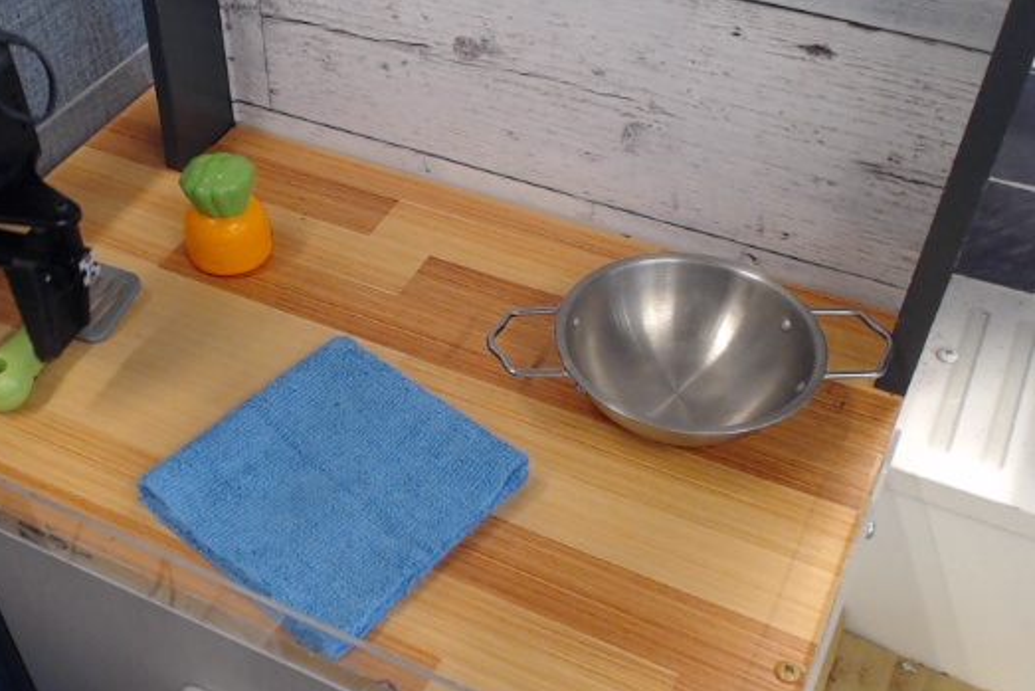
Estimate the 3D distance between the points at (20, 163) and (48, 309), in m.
0.06
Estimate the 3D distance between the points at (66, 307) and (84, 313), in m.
0.009
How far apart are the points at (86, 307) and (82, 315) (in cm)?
0.5
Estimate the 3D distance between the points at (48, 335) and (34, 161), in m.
0.06
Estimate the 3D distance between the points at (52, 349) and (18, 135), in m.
0.08
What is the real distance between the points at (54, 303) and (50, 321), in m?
0.008
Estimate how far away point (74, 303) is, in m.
0.46
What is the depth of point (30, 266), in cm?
42.1
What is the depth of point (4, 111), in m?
0.43
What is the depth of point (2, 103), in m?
0.42
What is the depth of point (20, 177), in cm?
43.4
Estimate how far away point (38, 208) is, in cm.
41.8
